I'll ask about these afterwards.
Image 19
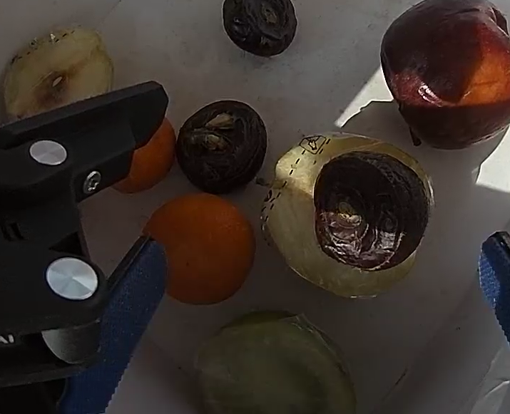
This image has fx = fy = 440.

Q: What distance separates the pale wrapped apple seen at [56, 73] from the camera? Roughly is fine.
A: 188 millimeters
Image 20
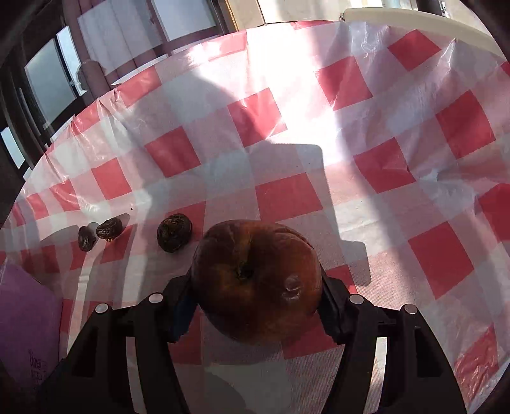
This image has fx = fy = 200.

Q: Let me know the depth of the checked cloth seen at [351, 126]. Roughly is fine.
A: 185 millimeters
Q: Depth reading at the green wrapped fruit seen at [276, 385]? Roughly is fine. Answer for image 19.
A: 151 millimeters
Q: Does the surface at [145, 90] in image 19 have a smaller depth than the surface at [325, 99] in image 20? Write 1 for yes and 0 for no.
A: 1
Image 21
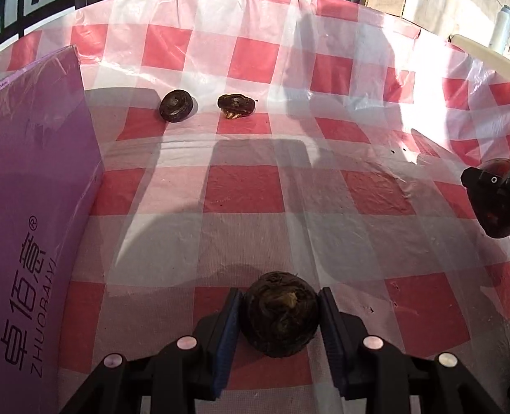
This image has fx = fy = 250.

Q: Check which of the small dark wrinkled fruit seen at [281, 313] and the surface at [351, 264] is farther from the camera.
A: The surface at [351, 264]
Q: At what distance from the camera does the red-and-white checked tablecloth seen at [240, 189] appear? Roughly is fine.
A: 189 millimeters
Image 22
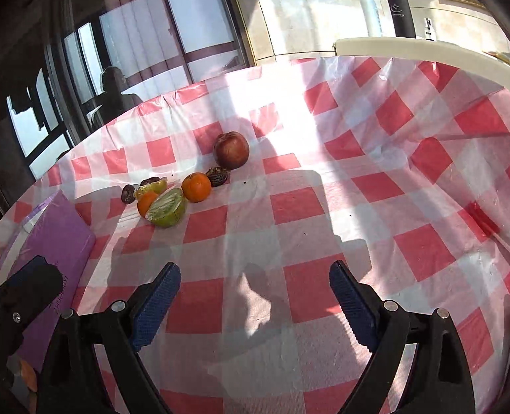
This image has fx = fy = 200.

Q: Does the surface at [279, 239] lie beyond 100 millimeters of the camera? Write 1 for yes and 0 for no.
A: 1
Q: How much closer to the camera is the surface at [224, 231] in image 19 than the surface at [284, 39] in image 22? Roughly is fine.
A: 221 millimeters
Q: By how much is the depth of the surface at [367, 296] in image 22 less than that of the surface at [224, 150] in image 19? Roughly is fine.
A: 108 millimeters
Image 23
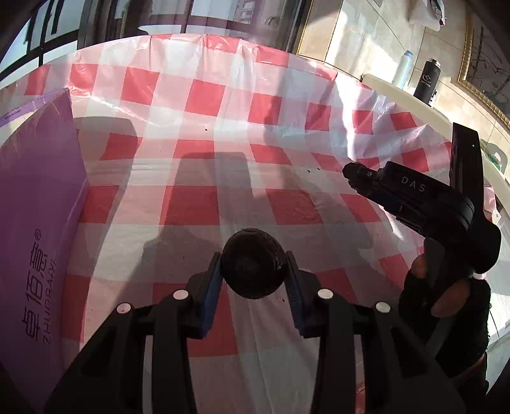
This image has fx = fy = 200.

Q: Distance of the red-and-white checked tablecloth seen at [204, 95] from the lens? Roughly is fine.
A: 262 millimeters
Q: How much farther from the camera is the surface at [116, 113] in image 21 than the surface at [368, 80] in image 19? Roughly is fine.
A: 55 millimeters
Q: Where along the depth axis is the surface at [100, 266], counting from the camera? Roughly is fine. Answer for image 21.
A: 136 millimeters
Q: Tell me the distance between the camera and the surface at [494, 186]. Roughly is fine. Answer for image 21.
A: 116 millimeters
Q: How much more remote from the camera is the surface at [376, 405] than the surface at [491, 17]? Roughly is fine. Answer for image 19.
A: 37 millimeters
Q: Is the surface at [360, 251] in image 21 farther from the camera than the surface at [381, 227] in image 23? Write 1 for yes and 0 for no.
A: 0
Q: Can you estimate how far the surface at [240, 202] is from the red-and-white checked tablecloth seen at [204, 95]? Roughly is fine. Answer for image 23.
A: 191 millimeters
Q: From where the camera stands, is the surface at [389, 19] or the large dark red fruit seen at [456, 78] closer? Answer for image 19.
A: The large dark red fruit seen at [456, 78]
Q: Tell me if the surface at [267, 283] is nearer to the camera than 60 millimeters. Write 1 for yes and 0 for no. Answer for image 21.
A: 0
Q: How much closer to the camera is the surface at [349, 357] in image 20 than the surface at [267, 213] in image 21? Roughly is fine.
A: 129 millimeters
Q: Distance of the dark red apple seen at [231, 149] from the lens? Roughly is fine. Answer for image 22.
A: 319 millimeters
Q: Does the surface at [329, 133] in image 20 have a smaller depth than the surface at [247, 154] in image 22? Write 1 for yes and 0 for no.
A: 1
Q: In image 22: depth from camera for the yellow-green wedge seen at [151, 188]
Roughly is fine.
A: 296 millimeters
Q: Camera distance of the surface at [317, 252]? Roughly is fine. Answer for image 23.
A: 178 millimeters
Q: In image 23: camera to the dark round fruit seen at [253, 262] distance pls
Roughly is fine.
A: 101 millimeters
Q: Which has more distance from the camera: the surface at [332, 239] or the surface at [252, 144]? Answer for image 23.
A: The surface at [252, 144]
